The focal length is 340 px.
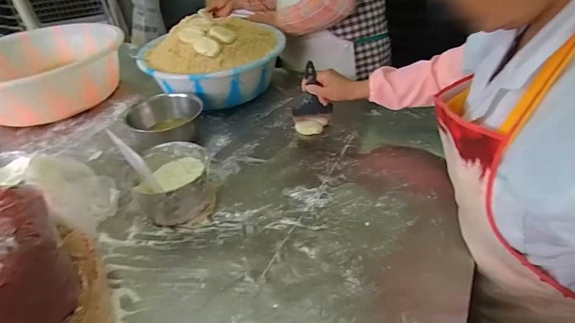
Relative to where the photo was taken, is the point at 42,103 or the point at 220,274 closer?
the point at 220,274

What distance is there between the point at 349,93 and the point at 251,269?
43.0 centimetres

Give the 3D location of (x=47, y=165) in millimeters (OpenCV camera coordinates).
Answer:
(-429, 7, 611)

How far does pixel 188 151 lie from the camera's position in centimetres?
70.1

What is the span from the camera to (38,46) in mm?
1129

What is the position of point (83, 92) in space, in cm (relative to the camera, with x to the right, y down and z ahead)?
(-55.7, -18.9, 93.4)

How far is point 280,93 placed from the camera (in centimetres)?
103.4

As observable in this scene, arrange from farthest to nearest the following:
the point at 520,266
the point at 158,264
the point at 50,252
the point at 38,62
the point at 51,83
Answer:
1. the point at 38,62
2. the point at 51,83
3. the point at 158,264
4. the point at 520,266
5. the point at 50,252

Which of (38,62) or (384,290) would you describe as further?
(38,62)

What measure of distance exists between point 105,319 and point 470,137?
0.55m

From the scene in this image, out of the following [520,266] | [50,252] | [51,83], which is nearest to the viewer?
[50,252]

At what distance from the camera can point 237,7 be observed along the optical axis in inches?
56.19

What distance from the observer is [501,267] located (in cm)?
50.4

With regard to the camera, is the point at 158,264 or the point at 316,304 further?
the point at 158,264

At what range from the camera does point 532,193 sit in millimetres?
374

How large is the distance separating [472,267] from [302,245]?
0.880 ft

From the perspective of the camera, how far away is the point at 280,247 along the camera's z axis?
583 mm

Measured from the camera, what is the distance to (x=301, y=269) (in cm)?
54.7

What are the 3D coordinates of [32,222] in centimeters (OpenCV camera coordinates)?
(-30.3, 7.3, 40.6)

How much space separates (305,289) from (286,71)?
0.88 meters

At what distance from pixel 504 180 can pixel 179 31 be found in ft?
2.72

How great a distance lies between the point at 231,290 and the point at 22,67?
1086 millimetres

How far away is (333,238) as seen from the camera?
0.59 metres
